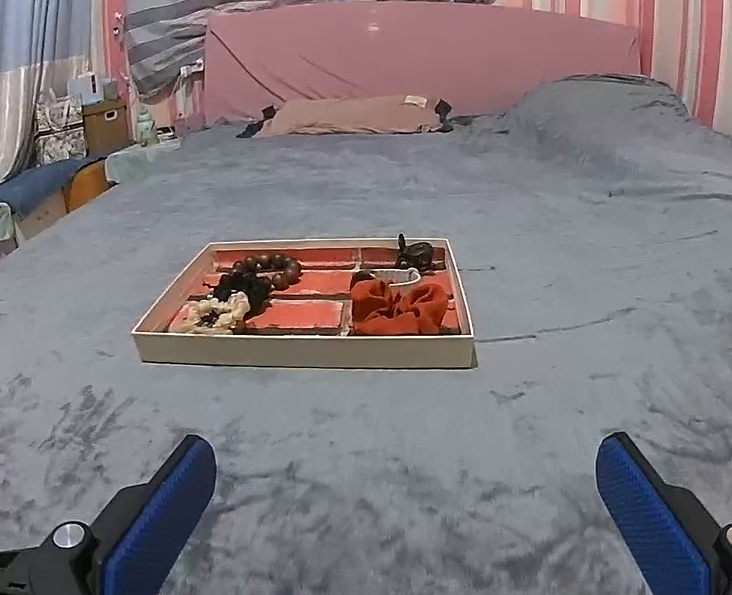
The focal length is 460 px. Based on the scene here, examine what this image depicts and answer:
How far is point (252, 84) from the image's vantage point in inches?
74.35

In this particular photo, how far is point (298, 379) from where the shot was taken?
1.333 ft

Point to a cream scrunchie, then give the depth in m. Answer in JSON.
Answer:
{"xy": [214, 312], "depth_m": 0.470}

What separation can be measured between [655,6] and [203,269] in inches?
83.80

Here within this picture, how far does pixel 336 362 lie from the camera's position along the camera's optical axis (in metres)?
0.416

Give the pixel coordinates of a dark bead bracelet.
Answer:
(269, 269)

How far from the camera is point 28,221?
4.969 ft

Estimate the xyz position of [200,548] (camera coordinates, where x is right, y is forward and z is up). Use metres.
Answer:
(-0.107, 0.249, -0.156)

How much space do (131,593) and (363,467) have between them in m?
0.260

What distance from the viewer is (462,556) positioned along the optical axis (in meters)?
0.249

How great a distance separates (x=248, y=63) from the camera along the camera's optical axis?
185.5cm

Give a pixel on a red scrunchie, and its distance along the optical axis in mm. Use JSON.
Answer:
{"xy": [401, 309], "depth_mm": 440}

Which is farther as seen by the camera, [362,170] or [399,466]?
[362,170]

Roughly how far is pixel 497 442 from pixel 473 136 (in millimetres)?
1376

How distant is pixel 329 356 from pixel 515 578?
0.246 metres

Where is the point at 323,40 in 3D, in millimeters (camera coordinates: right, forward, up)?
(-201, 1799, 1113)

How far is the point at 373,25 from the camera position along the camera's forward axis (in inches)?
69.31

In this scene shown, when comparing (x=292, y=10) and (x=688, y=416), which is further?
(x=292, y=10)

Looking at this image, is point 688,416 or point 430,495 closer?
point 430,495

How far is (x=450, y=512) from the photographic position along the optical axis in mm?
278
